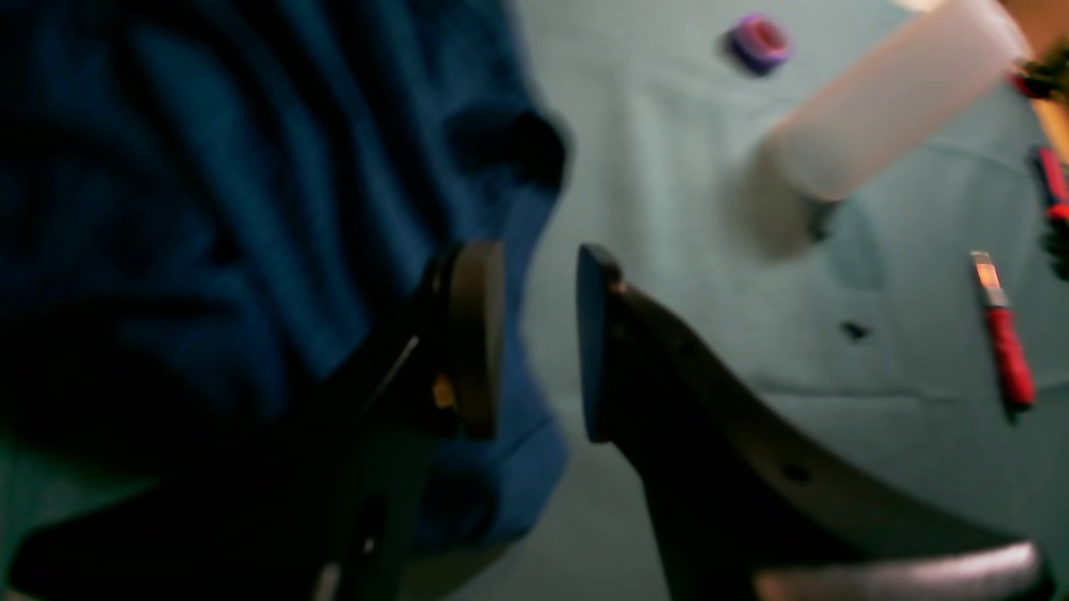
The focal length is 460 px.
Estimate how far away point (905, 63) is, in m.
0.284
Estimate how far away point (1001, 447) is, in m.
0.328
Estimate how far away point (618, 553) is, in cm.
19.8
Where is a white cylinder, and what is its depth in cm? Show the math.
Location: (884, 108)
Endpoints: (865, 53), (925, 137)
Size in the image = sqrt((925 - 865)**2 + (137 - 53)**2) = 103 px
Real size ~ 6.8 cm
Distance from the camera = focal length * real size / size in the image = 460 * 6.8 / 103 = 30.4 cm
